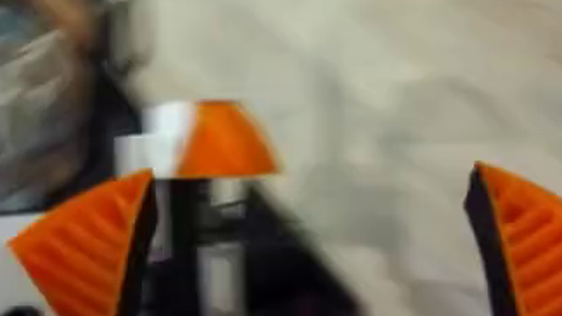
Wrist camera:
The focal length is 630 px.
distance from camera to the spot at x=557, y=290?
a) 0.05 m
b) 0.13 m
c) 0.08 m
b)
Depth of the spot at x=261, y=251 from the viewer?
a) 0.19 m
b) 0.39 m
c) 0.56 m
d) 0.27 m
c)
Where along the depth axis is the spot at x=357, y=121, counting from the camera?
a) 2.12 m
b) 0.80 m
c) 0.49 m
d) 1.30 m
c)
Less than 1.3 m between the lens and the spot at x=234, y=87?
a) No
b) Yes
b)
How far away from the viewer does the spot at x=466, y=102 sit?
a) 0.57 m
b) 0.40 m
b)
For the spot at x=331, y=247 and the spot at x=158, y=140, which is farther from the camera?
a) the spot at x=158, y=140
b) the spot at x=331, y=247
b)
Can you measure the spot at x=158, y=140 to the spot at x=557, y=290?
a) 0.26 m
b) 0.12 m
a)
